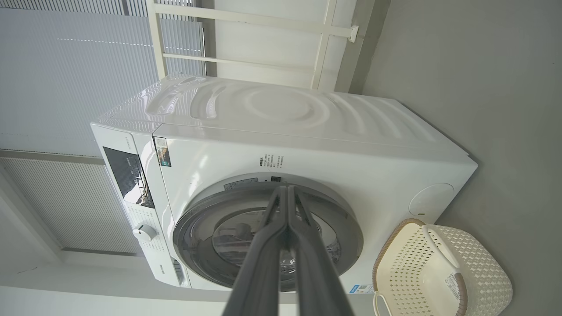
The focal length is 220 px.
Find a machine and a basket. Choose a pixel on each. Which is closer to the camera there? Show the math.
Machine: at (307, 145), depth ≈ 44.4 cm
Basket: at (478, 263), depth ≈ 39.9 cm
Comparison: 39.9 < 44.4
Answer: basket
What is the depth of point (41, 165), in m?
1.50
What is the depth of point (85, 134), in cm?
144.2
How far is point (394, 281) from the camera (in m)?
0.63
